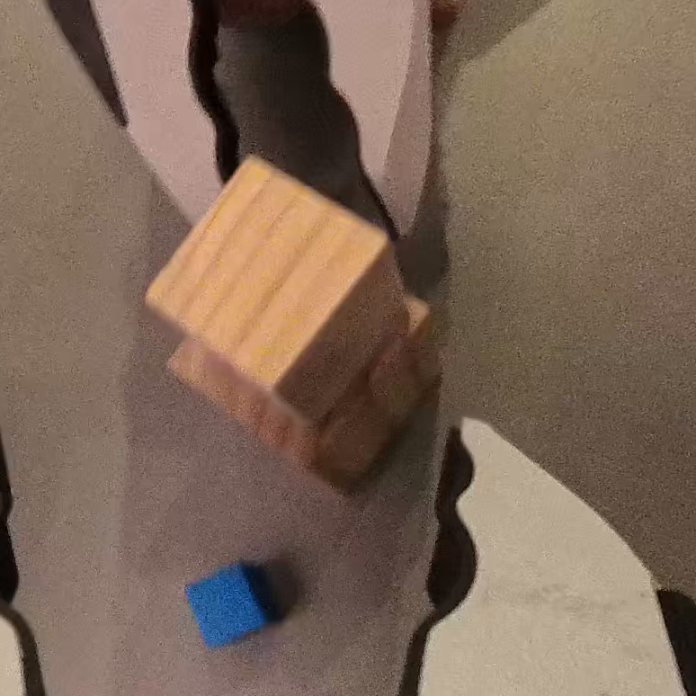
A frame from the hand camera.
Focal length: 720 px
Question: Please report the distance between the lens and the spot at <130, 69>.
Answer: 0.200 m

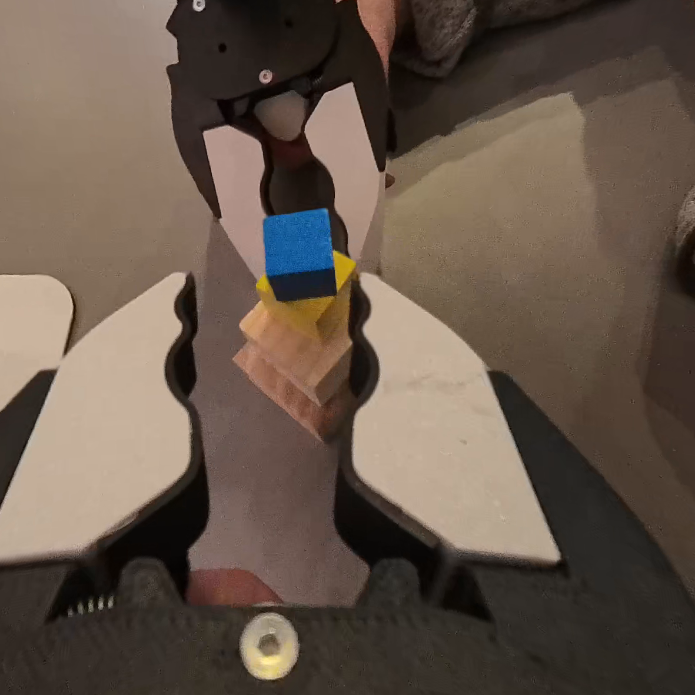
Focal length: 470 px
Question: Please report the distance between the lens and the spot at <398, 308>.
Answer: 0.112 m

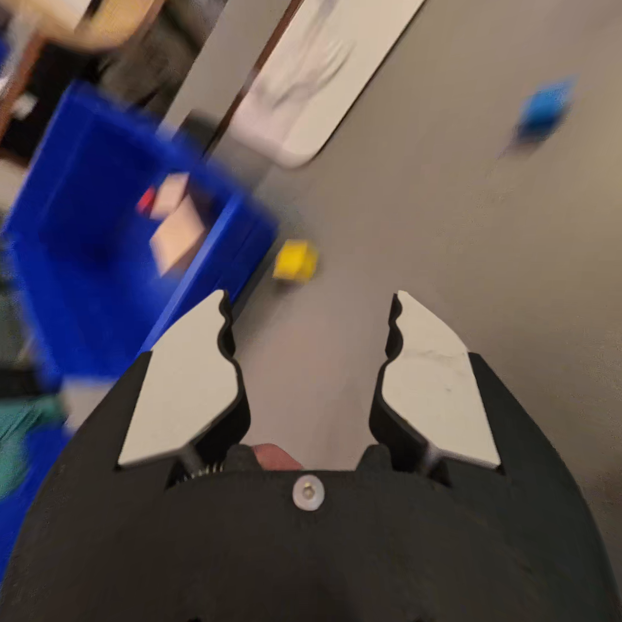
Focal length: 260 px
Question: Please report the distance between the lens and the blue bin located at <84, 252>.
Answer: 0.394 m

